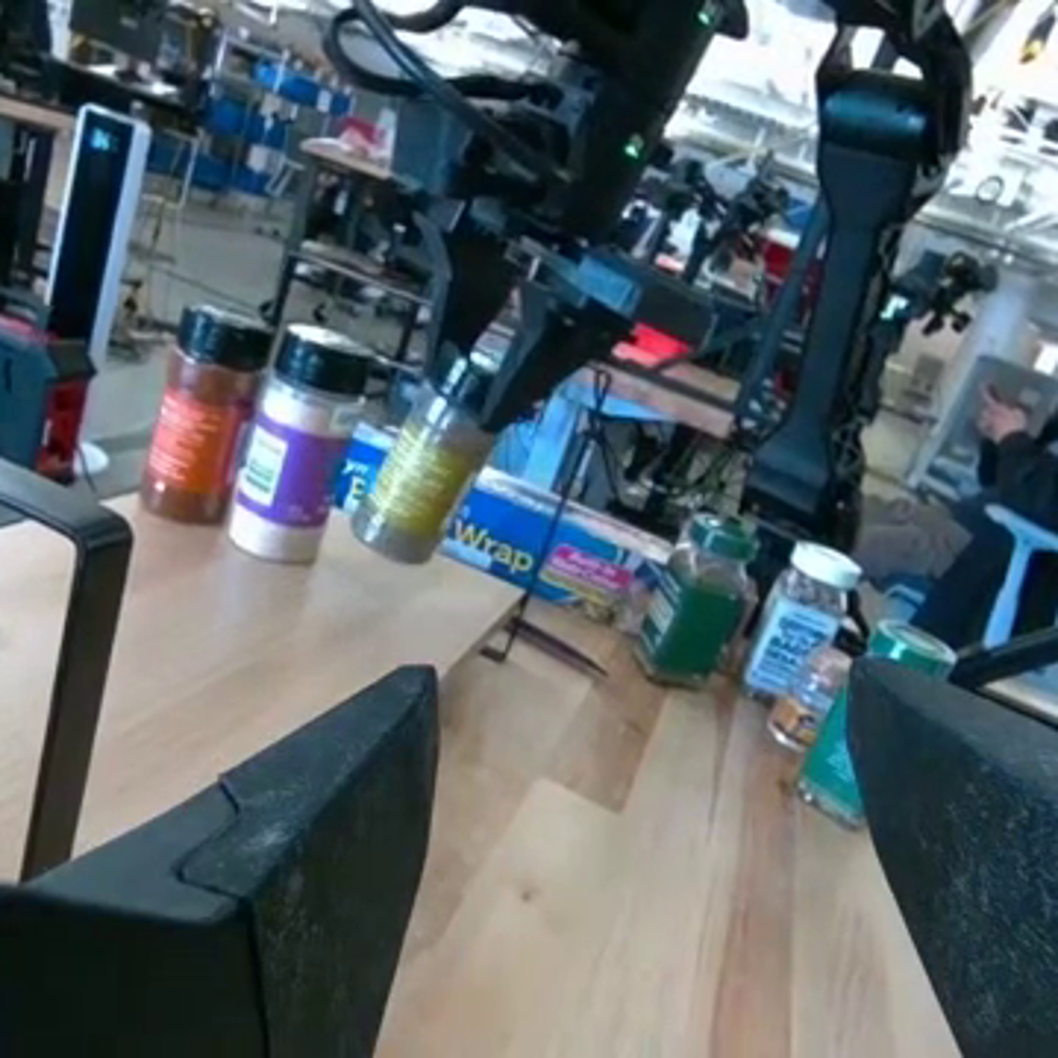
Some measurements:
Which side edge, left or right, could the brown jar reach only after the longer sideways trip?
Right
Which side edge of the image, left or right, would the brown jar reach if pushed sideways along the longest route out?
Right
